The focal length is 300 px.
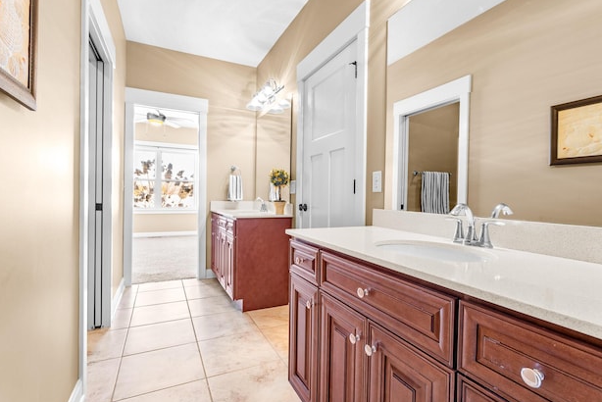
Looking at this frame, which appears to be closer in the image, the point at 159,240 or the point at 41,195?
the point at 41,195

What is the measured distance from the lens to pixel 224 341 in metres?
2.11

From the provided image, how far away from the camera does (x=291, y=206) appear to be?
2.91 meters

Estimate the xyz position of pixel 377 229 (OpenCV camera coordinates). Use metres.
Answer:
(0.42, 0.16, 1.62)

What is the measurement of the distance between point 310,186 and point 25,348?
6.44 feet

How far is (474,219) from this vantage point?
114 cm

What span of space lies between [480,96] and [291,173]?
1.95m

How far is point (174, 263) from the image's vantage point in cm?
448

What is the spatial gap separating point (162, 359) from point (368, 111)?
78.5 inches

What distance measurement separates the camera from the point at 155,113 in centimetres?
546

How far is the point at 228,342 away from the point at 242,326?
0.88 feet

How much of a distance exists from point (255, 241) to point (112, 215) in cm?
116

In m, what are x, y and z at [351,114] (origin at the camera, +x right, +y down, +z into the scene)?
(0.34, -0.58, 2.02)

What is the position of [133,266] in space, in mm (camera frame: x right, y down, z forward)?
(-2345, 915, 4272)

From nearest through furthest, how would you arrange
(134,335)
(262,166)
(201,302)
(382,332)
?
(382,332) < (134,335) < (201,302) < (262,166)

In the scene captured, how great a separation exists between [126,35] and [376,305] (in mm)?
3710

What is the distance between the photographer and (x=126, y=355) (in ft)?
6.35

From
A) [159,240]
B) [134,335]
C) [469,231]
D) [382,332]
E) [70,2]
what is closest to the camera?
[382,332]

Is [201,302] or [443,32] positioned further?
[201,302]

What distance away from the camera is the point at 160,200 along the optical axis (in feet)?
23.0

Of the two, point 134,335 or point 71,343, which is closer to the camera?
point 71,343

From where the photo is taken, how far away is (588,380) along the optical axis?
468 mm

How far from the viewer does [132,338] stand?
7.08ft
